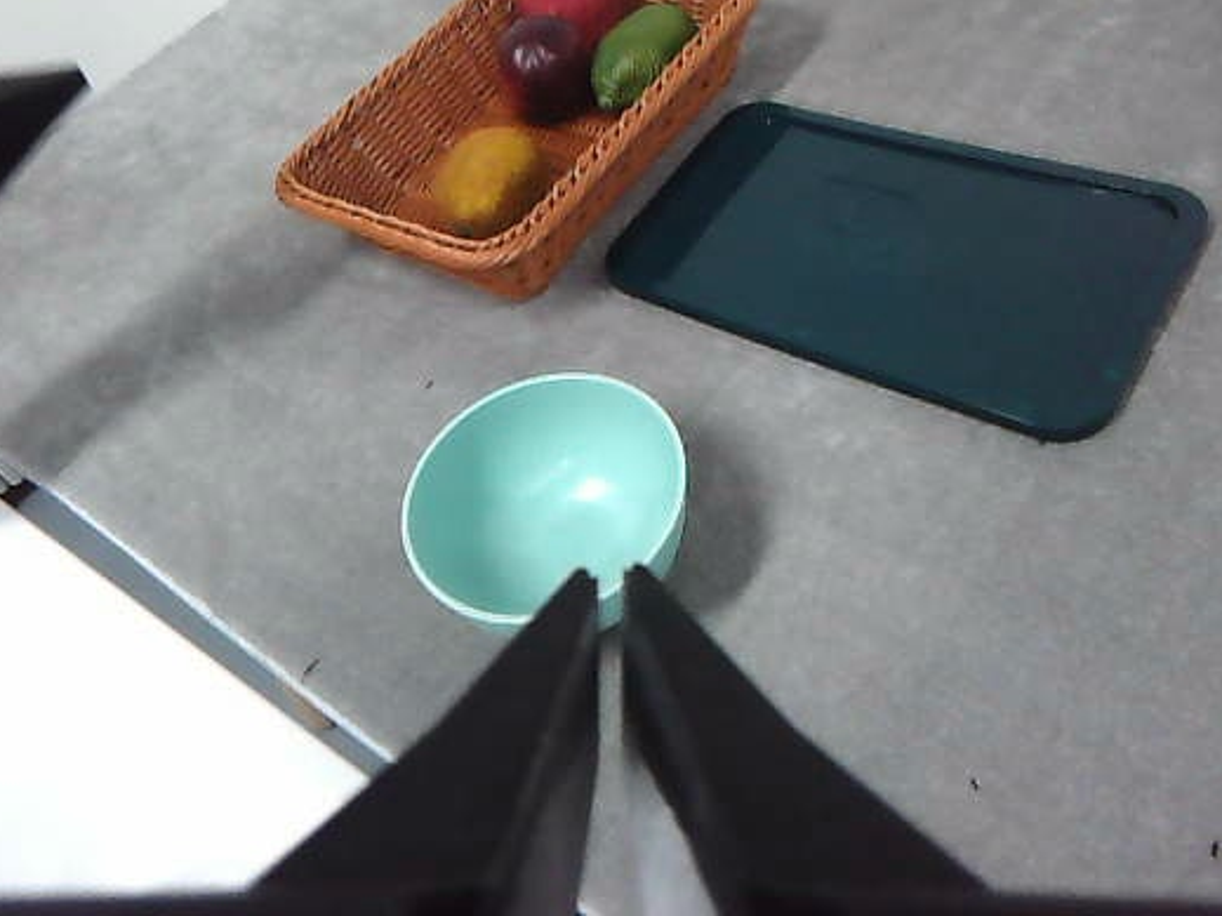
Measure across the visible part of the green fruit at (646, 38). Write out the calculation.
Actual span ≈ 7.3 cm
Endpoints: (595, 97), (676, 6)
Apparent span = √((676 − 595)² + (97 − 6)²) = 122 px
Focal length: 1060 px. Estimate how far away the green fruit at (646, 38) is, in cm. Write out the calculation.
Depth = focal length × actual span ÷ apparent span = 1060 × 7.3 ÷ 122 = 63.4 cm
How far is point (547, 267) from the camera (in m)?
0.572
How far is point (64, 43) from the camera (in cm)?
144.7
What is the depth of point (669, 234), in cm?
58.8
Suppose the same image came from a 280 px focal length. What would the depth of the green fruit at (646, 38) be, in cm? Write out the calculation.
Depth = focal length × actual span ÷ apparent span = 280 × 7.3 ÷ 122 = 16.8 cm
